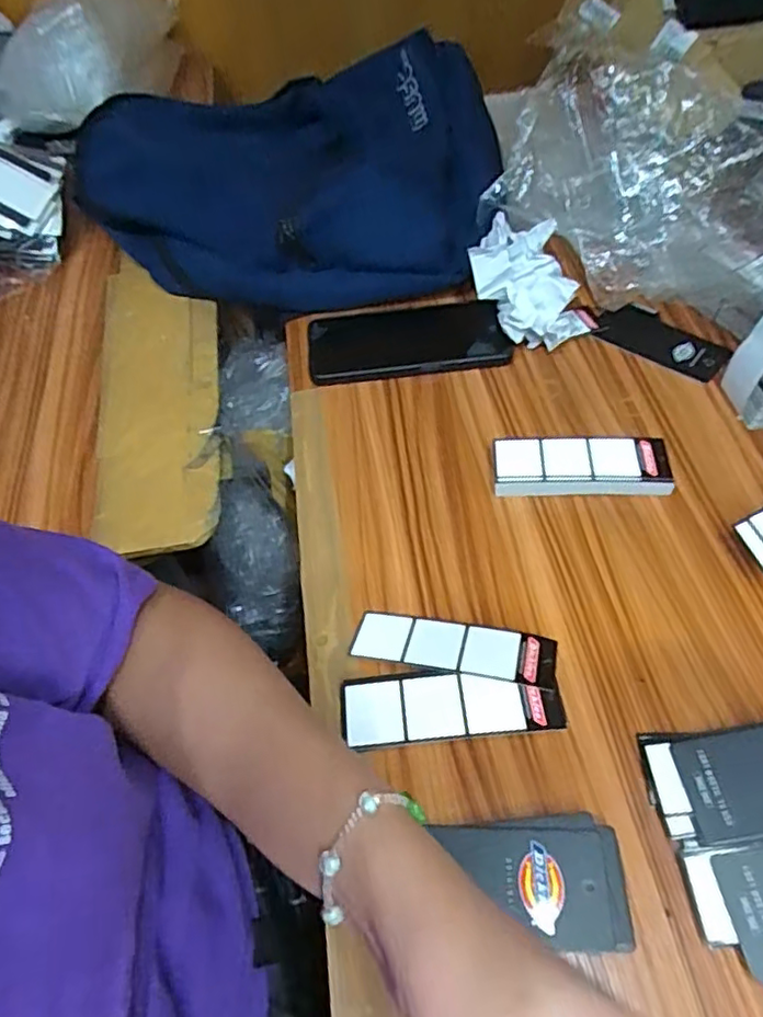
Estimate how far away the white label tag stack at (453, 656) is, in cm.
38.5
